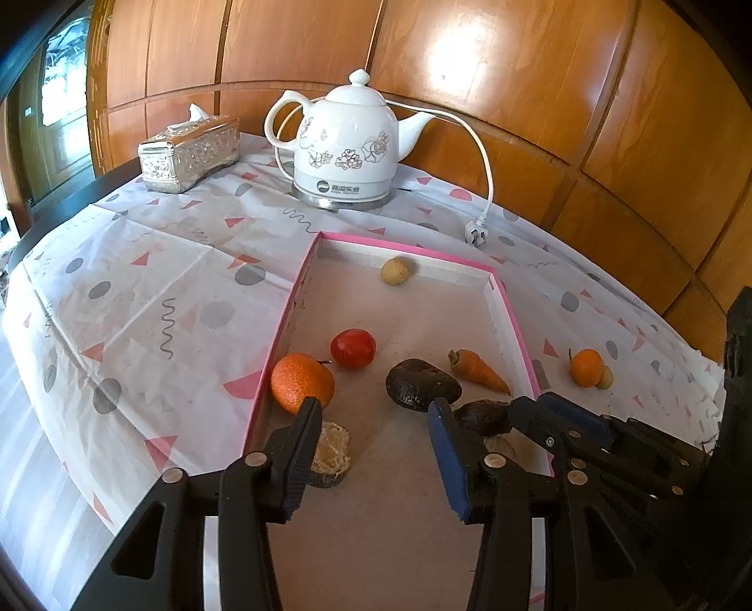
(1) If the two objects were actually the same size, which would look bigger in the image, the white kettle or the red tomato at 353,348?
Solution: The red tomato.
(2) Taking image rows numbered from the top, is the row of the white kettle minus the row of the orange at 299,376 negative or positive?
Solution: Negative.
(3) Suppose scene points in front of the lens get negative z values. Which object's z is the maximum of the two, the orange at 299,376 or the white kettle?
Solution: The orange.
